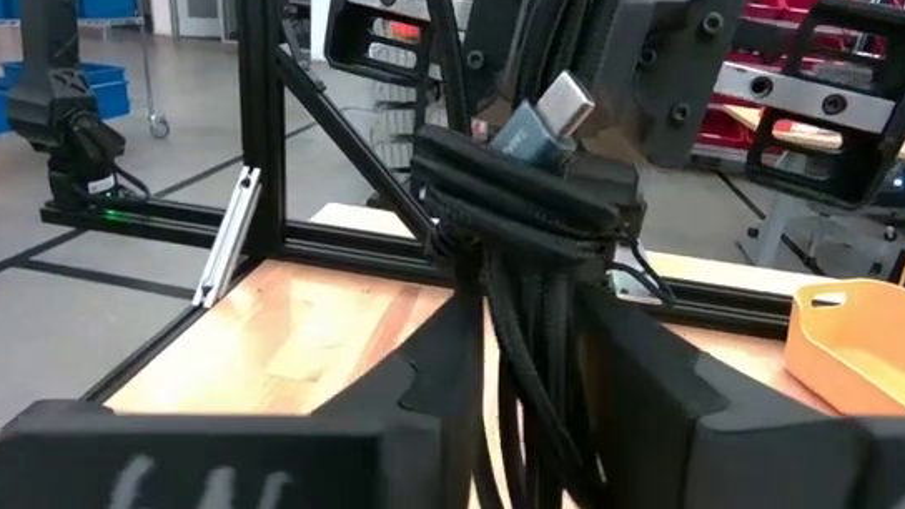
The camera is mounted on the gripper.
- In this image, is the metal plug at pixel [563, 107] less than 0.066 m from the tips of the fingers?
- Yes.
